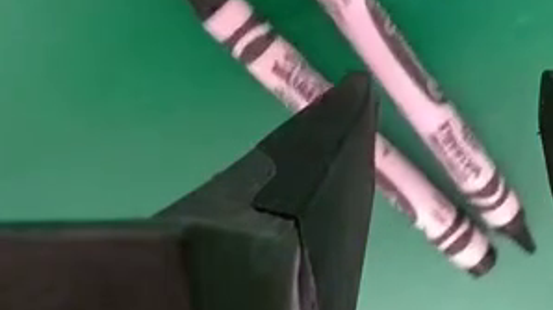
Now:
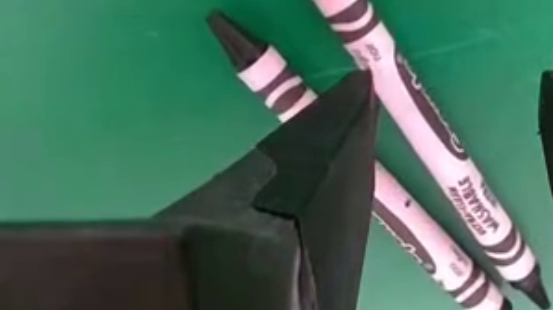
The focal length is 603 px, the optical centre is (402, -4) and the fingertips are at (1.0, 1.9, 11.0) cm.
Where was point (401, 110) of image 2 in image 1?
[375, 57]
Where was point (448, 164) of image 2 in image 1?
[426, 110]
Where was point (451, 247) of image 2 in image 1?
[433, 195]
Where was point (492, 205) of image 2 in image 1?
[474, 149]
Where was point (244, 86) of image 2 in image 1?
[209, 36]
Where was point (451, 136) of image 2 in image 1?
[429, 81]
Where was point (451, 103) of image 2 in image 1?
[427, 48]
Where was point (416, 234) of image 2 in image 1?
[397, 183]
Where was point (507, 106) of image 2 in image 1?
[485, 49]
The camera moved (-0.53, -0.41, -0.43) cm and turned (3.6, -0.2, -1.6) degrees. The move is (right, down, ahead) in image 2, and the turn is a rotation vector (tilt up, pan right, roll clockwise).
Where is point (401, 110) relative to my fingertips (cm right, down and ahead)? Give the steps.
In image 1: (375, 57)
Lens distortion: small
Without the rotation = (375, 57) rotated by (-3.6, 0.2, 1.6) degrees = (375, 95)
Disparity in x = 375 - 401 = -26 px
Pixels from centre = 375 - 402 = -27 px
Depth = (focal length * move right - pixels from centre * move ahead) / disparity = (603 * (-0.53) - (-27) * (-0.43)) / (-26) = (-319.59 - 11.61) / (-26) = -331.2 / (-26) = 12.7 cm
Right of the camera = (x - centre x) * depth / focal length = (401 - 402) * 12.7 / 603 = 0.0 cm
Down from the camera = (y - centre y) * depth / focal length = (110 - (-4)) * 12.7 / 603 = 2.4 cm
Offset = (right, down, depth) - fingertips = (0.0, 2.4, 12.7) - (1.0, 1.9, 11.0) = (-1.0, 0.5, 1.7) cm
Is that point where the fingertips would close? no
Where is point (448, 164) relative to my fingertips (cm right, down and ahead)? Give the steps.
In image 1: (426, 110)
Lens distortion: small
Without the rotation = (426, 110) rotated by (-3.6, 0.2, 1.6) degrees = (425, 150)
Disparity in x = 425 - 448 = -23 px
Pixels from centre = 425 - 402 = 23 px
Depth = (focal length * move right - pixels from centre * move ahead) / disparity = (603 * (-0.53) - 23 * (-0.43)) / (-23) = (-319.59 - (-9.89)) / (-23) = -309.7 / (-23) = 13.5 cm
Right of the camera = (x - centre x) * depth / focal length = (448 - 402) * 13.5 / 603 = 1.0 cm
Down from the camera = (y - centre y) * depth / focal length = (164 - (-4)) * 13.5 / 603 = 3.8 cm
Offset = (right, down, depth) - fingertips = (1.0, 3.8, 13.5) - (1.0, 1.9, 11.0) = (0.0, 1.9, 2.5) cm
Is that point where the fingertips would close? no
